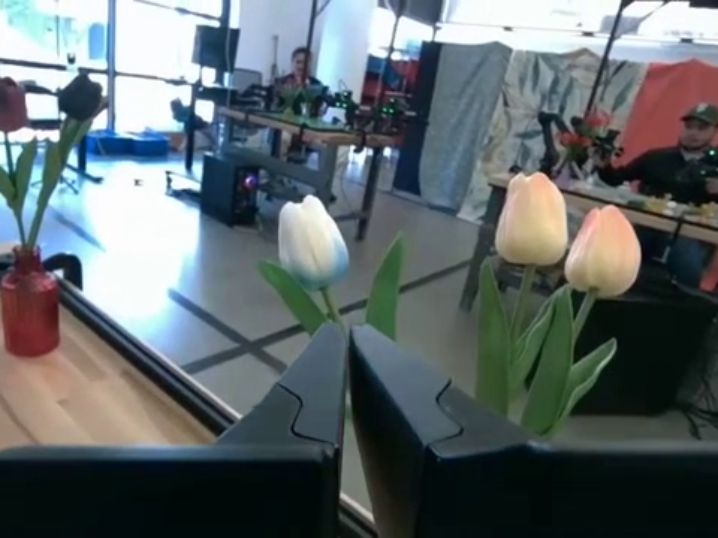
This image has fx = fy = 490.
**Question:** which is smaller irl, the dark tulip at 81,102 or the red vase
Answer in JSON.
**Answer:** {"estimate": "dark tulip"}

**Question:** Does the width of the white tulip at 314,254 exceed 7cm? Answer in JSON.
**Answer:** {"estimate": false}

**Question:** To get to the white tulip at 314,254 in this view, which way must the red vase slide, left or right? Answer in JSON.
**Answer:** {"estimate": "right"}

**Question:** With the white tulip at 314,254 as the goal, is the required motion of the peach tulip at 603,260 to the left or to the right in the image? Answer in JSON.
**Answer:** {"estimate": "left"}

